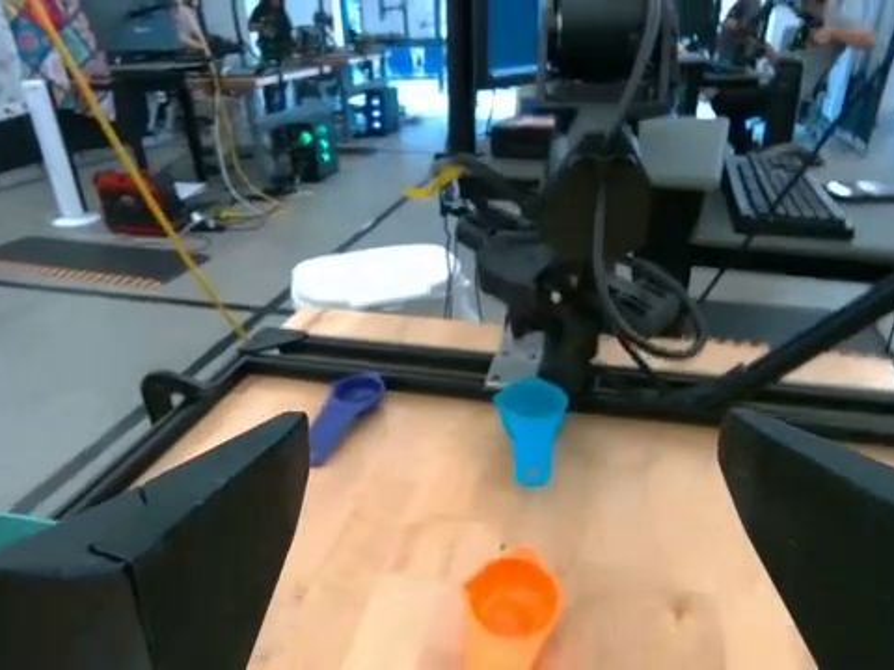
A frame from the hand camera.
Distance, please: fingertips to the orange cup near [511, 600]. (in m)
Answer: about 0.325 m
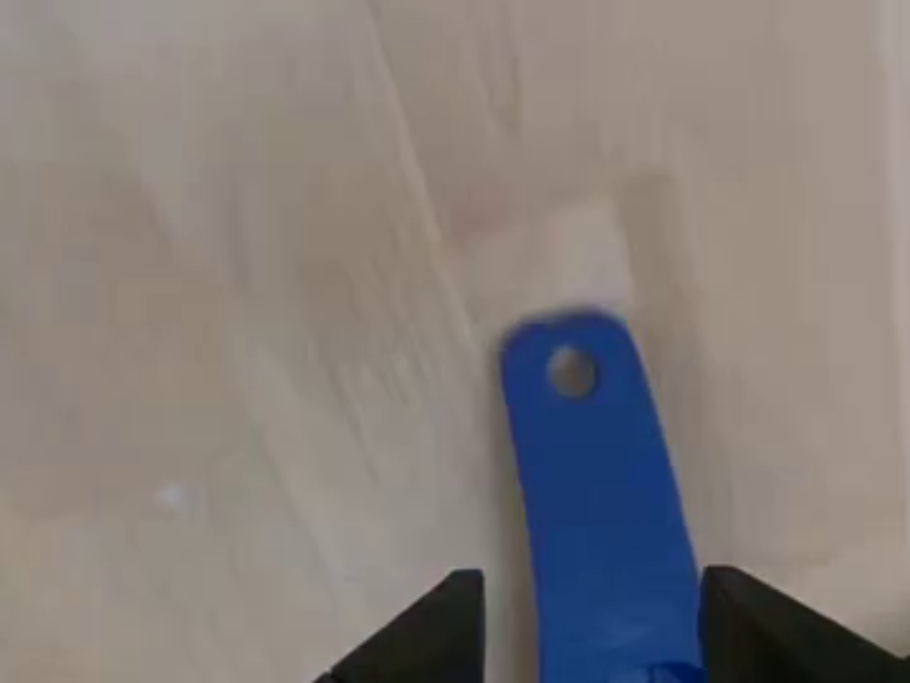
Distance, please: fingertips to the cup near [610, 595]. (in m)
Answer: about 0.070 m
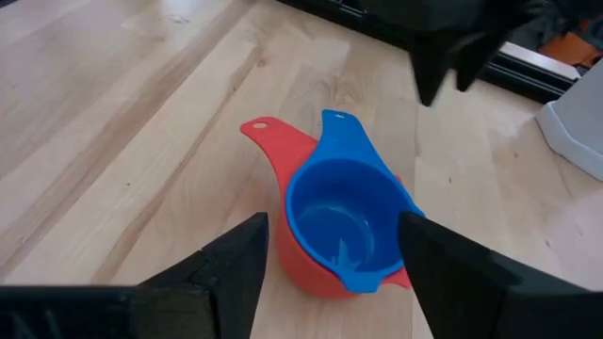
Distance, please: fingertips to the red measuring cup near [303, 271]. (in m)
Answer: about 0.083 m
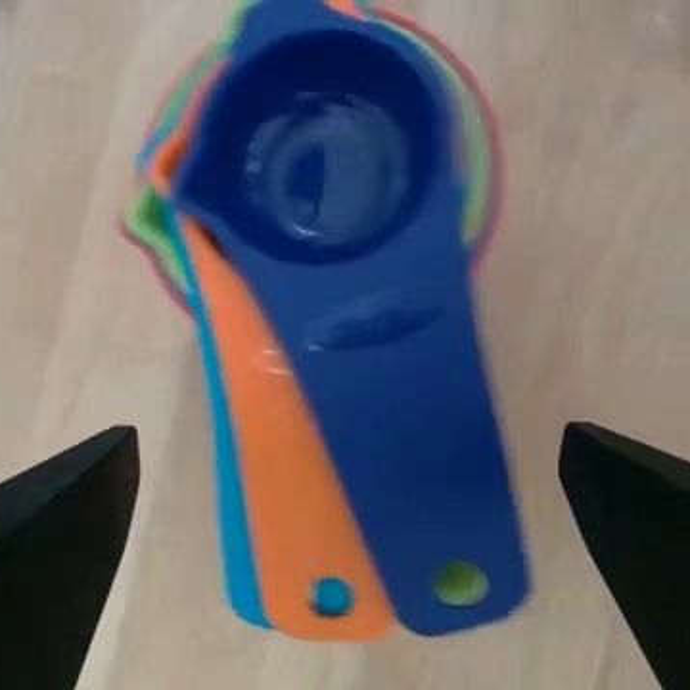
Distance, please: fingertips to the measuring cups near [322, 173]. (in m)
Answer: about 0.061 m
